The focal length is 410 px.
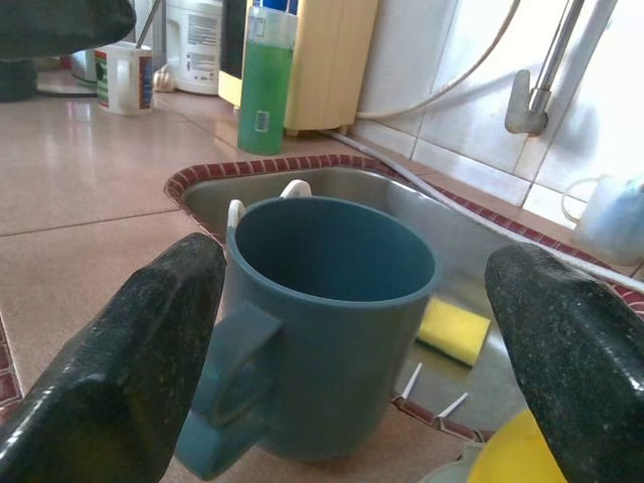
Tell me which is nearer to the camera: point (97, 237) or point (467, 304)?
point (97, 237)

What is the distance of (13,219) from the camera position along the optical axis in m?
0.301

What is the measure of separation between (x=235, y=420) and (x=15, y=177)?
362mm

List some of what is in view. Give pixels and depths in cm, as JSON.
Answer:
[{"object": "mug", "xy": [323, 333], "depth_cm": 12.7}]

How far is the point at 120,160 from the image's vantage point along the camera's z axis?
0.439 meters

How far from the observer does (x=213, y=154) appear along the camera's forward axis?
0.513 m

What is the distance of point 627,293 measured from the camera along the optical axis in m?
0.384

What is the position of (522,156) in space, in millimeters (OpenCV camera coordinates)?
(268, -106, 535)

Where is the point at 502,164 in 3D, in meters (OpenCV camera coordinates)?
(0.251, -0.099, 0.556)

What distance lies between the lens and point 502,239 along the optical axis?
47.9 cm

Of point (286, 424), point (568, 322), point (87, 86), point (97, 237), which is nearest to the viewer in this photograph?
point (568, 322)

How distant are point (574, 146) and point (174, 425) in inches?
21.84

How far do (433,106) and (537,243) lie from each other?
0.274m

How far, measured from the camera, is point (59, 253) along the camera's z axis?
0.274m

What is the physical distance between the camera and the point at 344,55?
616 mm

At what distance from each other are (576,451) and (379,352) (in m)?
0.074

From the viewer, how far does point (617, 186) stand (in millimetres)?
416

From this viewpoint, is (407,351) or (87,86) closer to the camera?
(407,351)
